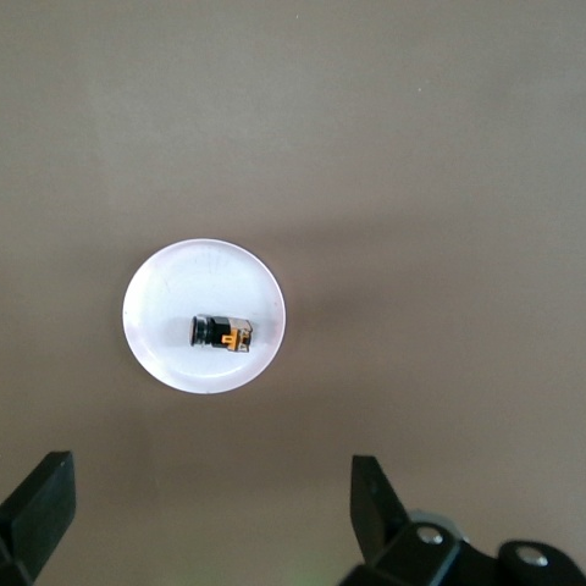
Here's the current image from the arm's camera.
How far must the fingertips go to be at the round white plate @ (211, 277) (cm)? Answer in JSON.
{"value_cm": 39.2}
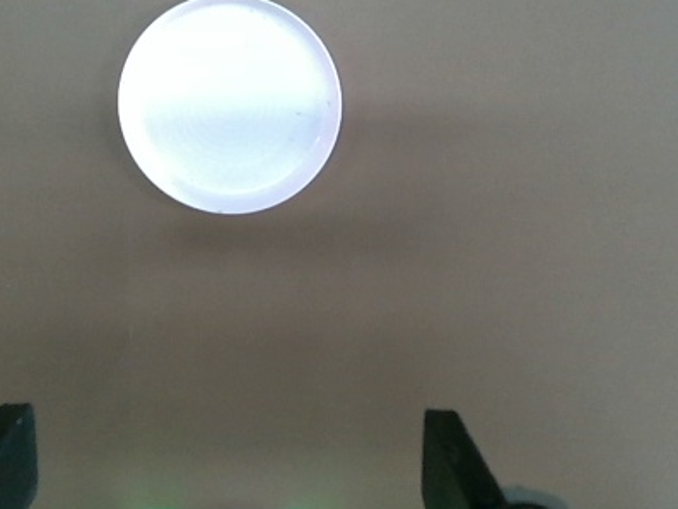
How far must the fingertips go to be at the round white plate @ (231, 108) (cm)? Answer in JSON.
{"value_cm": 42.2}
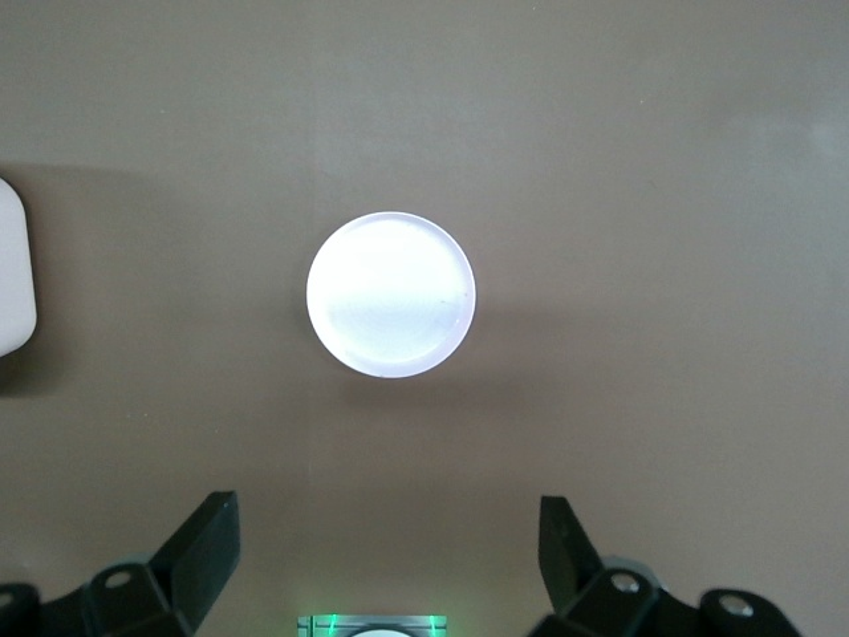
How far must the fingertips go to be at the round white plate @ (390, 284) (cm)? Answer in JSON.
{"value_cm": 42.8}
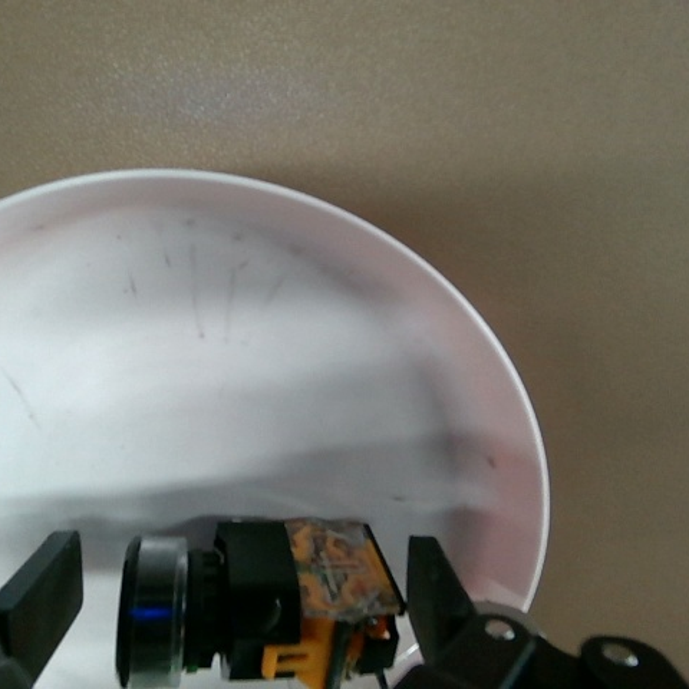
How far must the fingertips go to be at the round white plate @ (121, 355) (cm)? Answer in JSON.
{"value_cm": 6.9}
